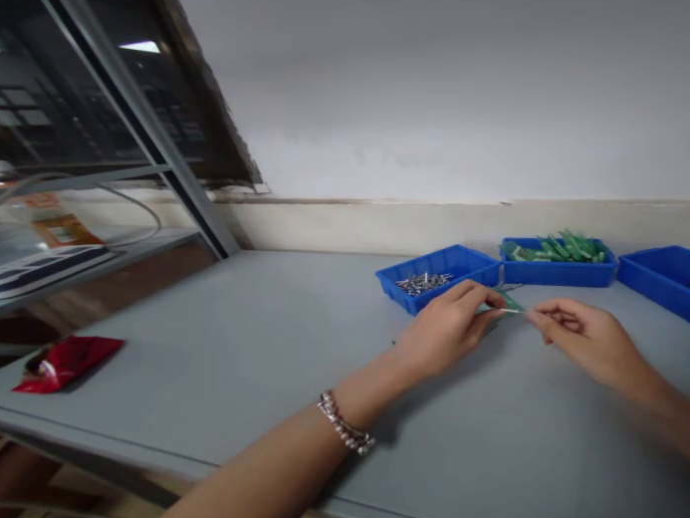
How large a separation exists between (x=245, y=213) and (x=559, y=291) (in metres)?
0.604

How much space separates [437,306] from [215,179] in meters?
0.601

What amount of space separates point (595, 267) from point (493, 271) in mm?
132

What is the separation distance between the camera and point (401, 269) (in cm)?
42.6

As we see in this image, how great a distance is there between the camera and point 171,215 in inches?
33.05

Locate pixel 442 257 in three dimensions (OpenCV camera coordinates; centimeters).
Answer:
(14.5, -0.1, 44.4)

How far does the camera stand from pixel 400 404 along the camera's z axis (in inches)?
10.85

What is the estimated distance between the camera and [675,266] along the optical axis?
0.965 ft

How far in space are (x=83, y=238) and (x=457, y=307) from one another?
733 millimetres

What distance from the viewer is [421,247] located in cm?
53.9

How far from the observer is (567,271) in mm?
337

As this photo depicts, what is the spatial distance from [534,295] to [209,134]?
0.647 m

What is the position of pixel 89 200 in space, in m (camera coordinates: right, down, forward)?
(-0.592, -0.194, 0.972)

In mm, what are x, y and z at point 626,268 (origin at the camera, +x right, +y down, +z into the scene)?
(362, 21, 315)

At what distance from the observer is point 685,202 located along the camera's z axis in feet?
0.926

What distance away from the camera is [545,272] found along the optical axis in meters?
0.350

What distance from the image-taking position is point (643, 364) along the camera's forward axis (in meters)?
0.171

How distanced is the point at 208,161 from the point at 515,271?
0.622 meters
